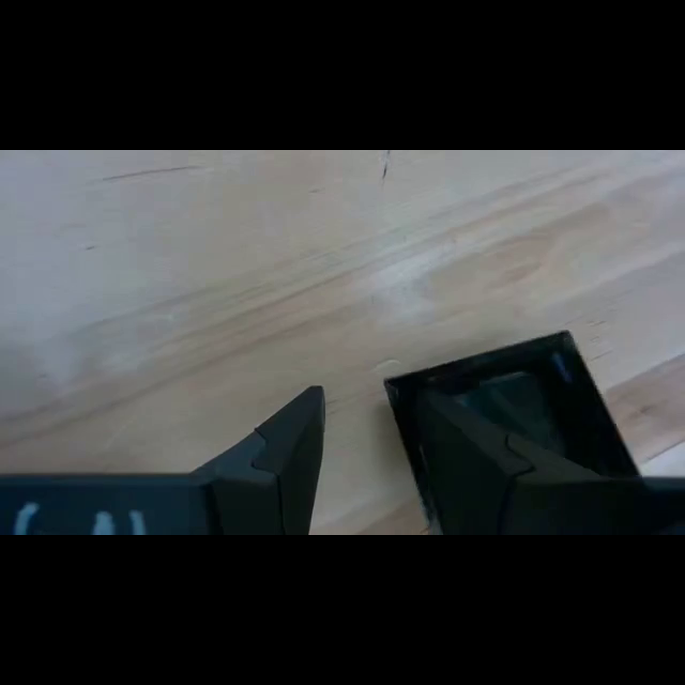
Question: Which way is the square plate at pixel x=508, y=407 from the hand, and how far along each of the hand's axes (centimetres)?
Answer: 4.2 cm right; 0.1 cm down; 0.1 cm forward

